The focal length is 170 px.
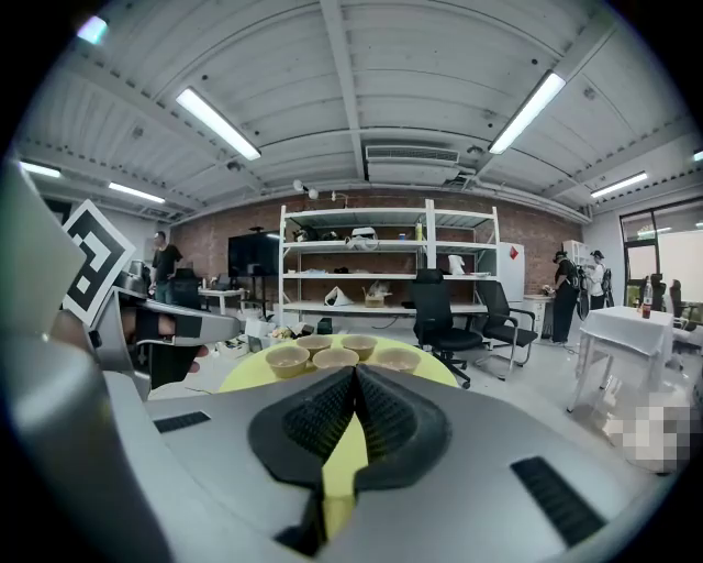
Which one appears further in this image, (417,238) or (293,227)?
(293,227)

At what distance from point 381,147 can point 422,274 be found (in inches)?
70.10

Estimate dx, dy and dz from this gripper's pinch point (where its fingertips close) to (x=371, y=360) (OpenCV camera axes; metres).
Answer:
(0.056, 0.183, 0.394)

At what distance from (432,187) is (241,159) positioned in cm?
332.3

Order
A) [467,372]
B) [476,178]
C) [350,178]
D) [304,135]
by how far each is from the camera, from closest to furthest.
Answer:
[467,372], [304,135], [476,178], [350,178]

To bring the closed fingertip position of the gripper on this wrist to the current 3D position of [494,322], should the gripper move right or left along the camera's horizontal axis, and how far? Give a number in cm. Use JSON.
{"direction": "right", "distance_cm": 153.9}

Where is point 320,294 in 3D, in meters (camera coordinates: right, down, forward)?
(-0.638, 0.154, 2.887)

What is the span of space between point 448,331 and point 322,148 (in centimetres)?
306.1

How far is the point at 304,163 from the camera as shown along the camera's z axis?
96.97 inches

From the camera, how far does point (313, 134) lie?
5.761ft

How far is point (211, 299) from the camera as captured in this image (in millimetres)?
3156

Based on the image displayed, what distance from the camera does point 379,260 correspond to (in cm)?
276.8

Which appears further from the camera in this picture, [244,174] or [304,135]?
[244,174]

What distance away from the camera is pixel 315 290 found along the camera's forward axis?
9.493 feet

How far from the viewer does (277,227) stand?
2930mm

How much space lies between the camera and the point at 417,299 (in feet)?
5.91

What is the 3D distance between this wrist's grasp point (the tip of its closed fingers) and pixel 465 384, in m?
1.79

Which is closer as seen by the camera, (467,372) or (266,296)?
(467,372)

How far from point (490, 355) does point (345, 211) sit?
2.80m

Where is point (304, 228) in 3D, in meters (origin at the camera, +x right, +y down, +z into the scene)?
(-0.768, -0.853, 2.347)

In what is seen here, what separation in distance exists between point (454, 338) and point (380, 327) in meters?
1.48

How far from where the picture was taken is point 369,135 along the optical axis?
6.158 ft

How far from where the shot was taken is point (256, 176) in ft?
8.68

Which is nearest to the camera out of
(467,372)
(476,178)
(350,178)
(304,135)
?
(467,372)

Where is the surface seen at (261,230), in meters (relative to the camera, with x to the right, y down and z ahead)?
(-1.687, -0.984, 2.666)

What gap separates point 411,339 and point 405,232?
1715 millimetres

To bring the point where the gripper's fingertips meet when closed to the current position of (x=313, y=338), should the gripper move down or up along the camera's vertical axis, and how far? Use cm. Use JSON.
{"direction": "down", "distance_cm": 13.4}
